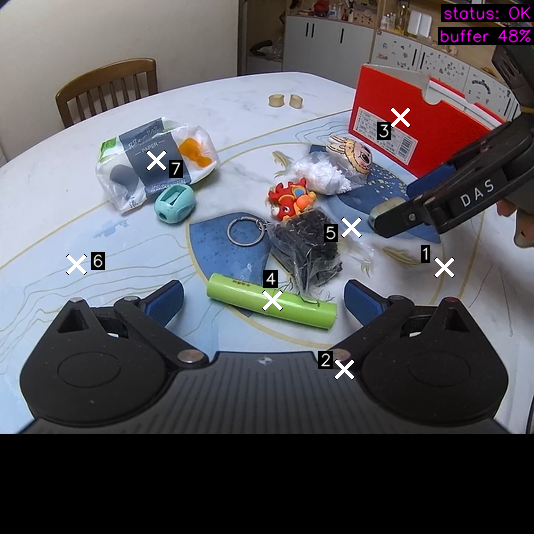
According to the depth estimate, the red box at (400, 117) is 259 mm from the camera.
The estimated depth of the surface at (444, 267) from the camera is 179 mm.
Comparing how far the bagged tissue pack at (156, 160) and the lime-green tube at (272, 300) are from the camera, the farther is the bagged tissue pack.
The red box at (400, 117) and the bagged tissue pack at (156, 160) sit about 283 mm from each other.
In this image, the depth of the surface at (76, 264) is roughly 164 mm.
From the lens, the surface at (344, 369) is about 54 mm away.
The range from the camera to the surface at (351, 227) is 208 mm.
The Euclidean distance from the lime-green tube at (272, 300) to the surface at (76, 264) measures 165 mm.
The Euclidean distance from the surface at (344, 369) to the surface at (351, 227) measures 167 mm.
